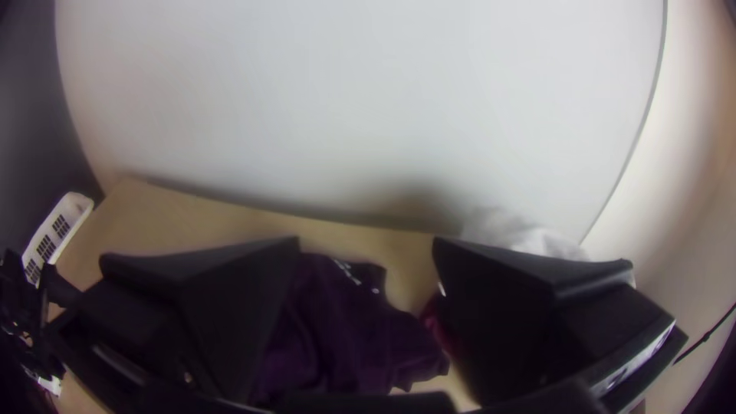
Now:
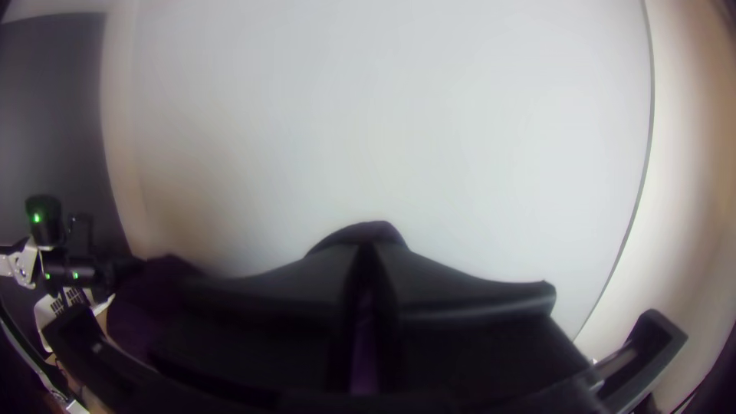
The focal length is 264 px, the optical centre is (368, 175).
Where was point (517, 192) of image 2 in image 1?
[518, 52]
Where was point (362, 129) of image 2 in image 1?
out of view
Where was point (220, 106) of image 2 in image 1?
out of view
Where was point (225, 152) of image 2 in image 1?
[170, 32]
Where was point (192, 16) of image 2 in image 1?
out of view
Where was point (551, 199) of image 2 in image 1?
[559, 71]
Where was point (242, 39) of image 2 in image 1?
out of view
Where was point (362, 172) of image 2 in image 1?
[323, 19]
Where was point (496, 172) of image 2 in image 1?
[493, 24]
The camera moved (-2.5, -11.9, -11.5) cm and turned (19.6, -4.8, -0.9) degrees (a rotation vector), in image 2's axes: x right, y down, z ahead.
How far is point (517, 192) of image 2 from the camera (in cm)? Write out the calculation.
Match in image 1: (518, 52)
Lens distortion: too large to triangulate
Depth by eye ≈ 53.0 cm
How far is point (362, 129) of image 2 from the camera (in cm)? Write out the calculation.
Match in image 1: out of view, so can't triangulate
Depth by eye ≈ 57.2 cm
